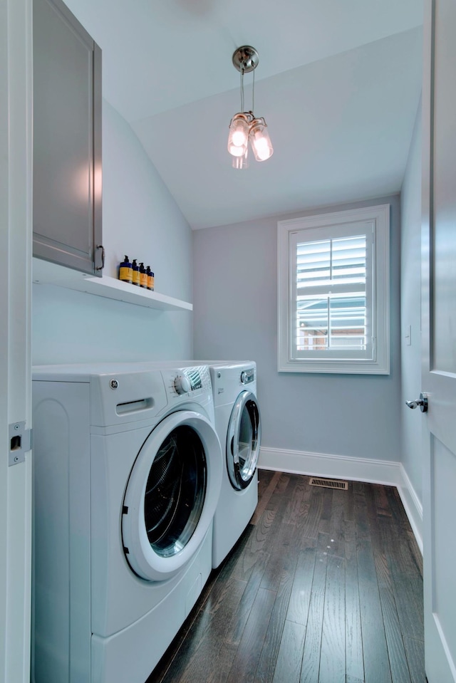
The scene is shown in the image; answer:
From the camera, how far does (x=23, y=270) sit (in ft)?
1.90

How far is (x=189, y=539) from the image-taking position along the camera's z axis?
1.09 m

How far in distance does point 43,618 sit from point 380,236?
8.96 ft

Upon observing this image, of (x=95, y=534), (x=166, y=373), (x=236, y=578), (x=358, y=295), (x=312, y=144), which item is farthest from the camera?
(x=358, y=295)

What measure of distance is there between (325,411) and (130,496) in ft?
6.48

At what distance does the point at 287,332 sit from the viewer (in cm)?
258

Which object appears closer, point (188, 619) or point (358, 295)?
point (188, 619)

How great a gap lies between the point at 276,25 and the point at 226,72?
1.06 ft

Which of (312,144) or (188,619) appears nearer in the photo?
(188,619)

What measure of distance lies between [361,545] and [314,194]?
7.77 feet

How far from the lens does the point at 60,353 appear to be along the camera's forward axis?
1.50m

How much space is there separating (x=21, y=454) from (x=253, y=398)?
4.33 feet

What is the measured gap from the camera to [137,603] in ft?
2.84

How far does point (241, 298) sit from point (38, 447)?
2087 millimetres

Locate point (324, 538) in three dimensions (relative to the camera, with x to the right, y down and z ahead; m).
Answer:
(0.54, 1.09, 1.68)

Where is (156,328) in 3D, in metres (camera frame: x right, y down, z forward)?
(-0.54, -0.10, 2.29)

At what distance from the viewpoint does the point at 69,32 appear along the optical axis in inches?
41.9

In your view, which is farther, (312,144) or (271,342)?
(271,342)

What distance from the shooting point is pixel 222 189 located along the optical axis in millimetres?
2416

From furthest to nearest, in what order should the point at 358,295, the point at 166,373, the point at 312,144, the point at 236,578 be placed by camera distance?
the point at 358,295 → the point at 312,144 → the point at 236,578 → the point at 166,373

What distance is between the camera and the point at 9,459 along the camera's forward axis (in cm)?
55

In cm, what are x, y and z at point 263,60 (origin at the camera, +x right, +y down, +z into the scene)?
(18, -145, 157)

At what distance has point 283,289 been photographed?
2.58 m
